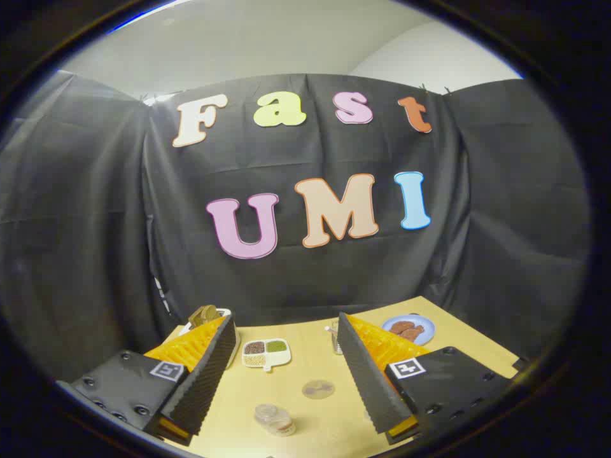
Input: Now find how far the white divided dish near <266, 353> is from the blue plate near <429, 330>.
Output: about 0.540 metres
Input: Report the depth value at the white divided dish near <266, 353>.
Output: about 0.524 metres
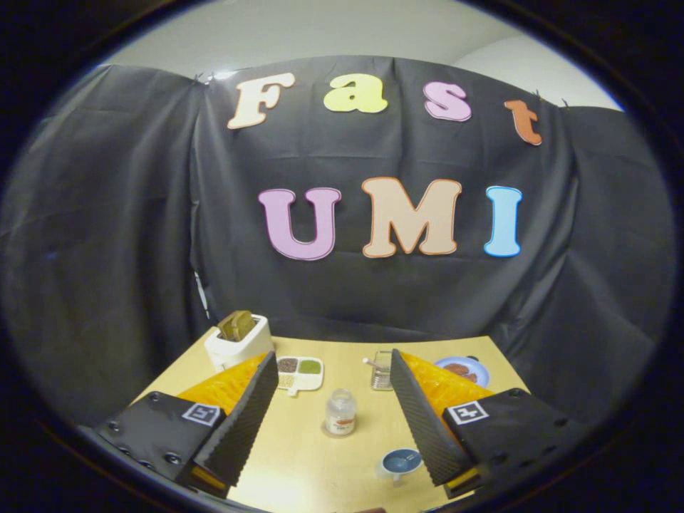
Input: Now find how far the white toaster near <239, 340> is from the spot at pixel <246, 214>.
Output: about 0.504 metres
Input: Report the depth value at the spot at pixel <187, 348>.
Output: about 0.746 metres
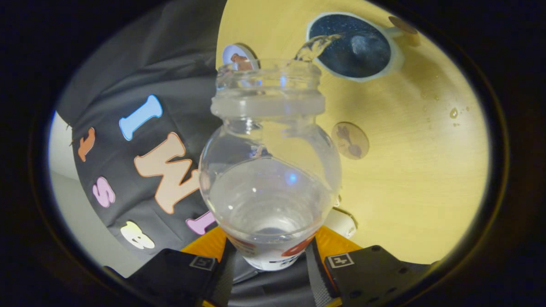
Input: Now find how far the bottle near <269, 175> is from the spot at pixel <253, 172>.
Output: about 0.007 metres
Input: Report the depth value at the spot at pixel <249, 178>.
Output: about 0.062 metres
